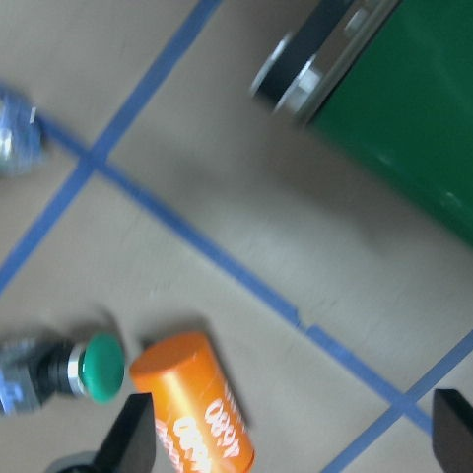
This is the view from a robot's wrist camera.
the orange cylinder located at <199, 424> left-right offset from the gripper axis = 0.044m to the left
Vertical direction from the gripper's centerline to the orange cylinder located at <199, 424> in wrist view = Down
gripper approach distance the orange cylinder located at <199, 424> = 0.101m
